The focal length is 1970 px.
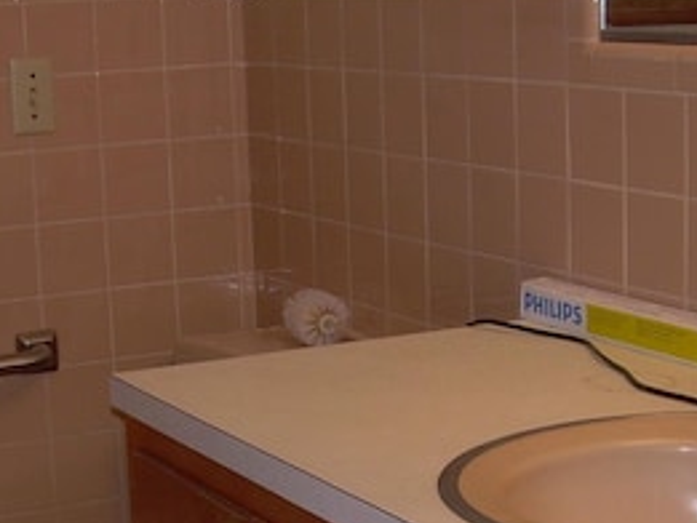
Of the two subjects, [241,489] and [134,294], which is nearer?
[241,489]

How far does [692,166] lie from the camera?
81.4 inches

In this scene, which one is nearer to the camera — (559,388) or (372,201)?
(559,388)

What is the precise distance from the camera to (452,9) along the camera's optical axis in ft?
8.15

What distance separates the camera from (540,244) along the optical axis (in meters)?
2.35

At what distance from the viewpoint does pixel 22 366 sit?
293 cm

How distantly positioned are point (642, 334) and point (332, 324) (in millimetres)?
676

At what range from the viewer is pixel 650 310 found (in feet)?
6.90

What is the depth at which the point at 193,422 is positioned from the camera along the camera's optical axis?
74.6 inches

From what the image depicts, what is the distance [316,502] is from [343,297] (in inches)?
46.3

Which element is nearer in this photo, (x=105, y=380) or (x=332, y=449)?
(x=332, y=449)

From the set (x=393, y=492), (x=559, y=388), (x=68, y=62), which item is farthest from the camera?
(x=68, y=62)

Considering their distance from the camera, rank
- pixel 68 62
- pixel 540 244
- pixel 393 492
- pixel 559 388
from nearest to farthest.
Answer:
pixel 393 492 → pixel 559 388 → pixel 540 244 → pixel 68 62

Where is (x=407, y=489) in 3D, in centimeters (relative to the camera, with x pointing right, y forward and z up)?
(5, 162, -19)

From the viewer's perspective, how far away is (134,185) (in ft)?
9.93

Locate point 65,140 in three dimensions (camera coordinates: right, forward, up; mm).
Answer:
(-426, 2965, 182)

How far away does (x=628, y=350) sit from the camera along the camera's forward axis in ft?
6.91

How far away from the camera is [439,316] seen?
8.51 ft

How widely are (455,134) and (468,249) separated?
0.15 meters

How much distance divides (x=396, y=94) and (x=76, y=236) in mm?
626

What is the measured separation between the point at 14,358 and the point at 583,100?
3.53ft

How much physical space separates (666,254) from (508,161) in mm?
336

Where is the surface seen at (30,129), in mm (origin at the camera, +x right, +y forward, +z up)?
(-473, 2935, 197)
